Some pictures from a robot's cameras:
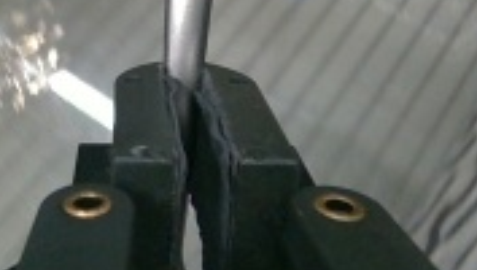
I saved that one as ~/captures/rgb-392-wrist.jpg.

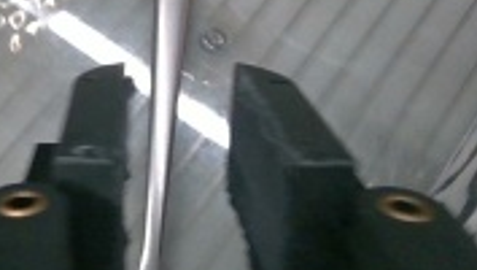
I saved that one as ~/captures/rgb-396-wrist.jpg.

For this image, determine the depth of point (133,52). Close to 17.4 cm.
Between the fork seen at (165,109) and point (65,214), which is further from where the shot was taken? I'd go with the fork seen at (165,109).
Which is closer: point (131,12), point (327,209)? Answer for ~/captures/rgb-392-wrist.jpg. Point (327,209) is nearer the lens.
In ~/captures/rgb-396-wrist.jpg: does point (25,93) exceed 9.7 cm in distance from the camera yes
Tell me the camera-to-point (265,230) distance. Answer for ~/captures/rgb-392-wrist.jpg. Roughly 7.6 cm.
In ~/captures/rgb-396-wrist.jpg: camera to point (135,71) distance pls Somewhere near 17.3 cm.
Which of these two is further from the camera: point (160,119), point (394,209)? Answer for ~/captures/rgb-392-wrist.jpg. Point (394,209) lies farther out.
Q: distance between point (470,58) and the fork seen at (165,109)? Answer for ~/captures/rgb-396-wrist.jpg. I get 9.5 cm.
